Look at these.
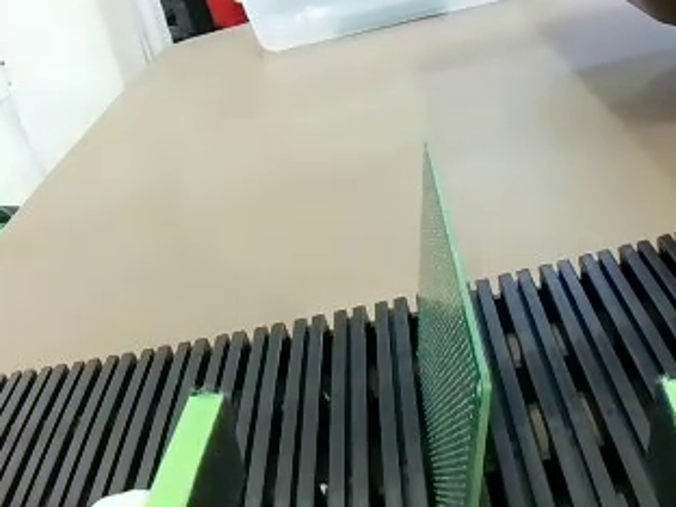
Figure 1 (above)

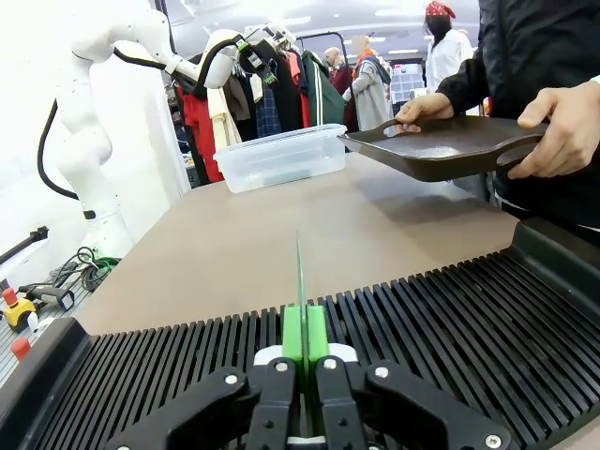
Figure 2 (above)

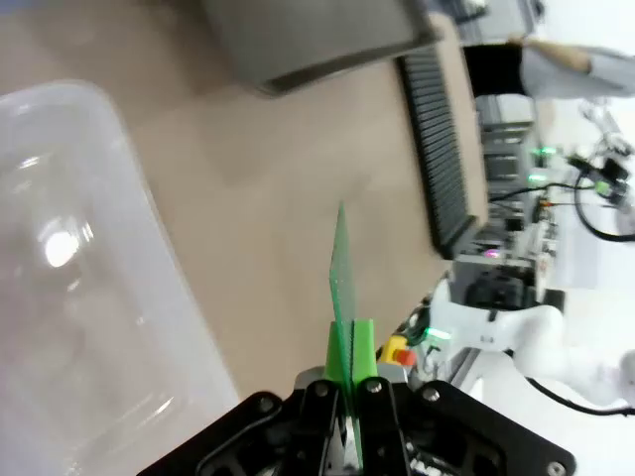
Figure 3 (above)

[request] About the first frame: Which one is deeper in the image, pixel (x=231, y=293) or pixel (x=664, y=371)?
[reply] My answer is pixel (x=231, y=293).
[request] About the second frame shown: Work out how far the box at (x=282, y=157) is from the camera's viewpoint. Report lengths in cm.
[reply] The box at (x=282, y=157) sits about 76.8 cm away.
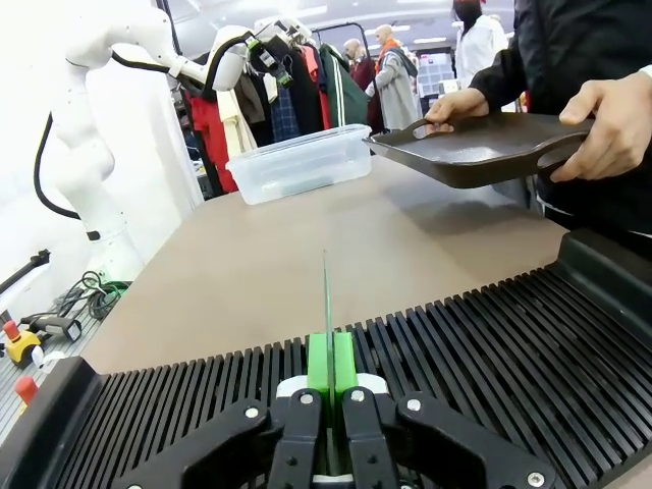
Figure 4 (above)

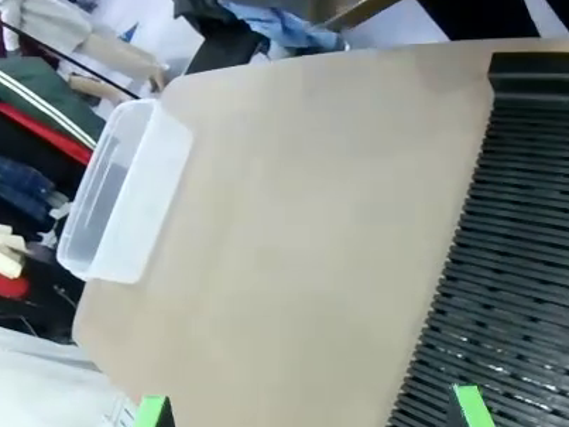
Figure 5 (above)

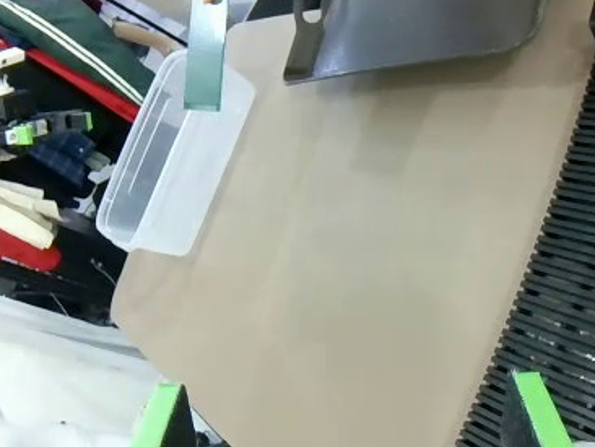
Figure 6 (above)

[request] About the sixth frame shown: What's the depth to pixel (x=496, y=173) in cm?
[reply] About 51.6 cm from the camera.
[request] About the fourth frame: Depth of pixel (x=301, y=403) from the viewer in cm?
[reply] Looks like 10.5 cm.
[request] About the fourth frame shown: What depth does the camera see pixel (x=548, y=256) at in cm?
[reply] I'd say 32.4 cm.
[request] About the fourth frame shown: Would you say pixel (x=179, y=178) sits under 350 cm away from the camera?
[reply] Yes
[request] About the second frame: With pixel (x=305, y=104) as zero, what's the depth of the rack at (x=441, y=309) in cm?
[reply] Something like -162.0 cm.
